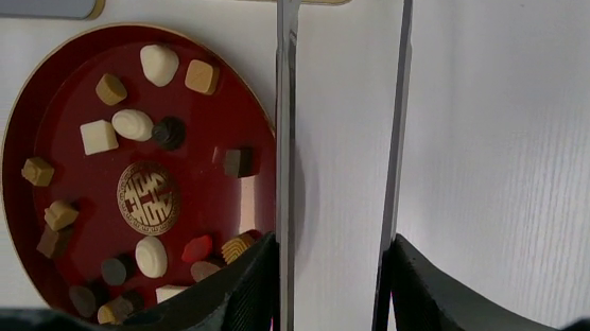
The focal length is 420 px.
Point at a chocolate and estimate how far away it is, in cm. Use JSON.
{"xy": [168, 132], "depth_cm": 35.0}
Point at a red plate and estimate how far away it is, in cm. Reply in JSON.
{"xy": [220, 206], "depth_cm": 36.4}
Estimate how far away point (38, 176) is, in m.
0.394
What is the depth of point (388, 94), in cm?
31.9
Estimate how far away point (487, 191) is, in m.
0.310
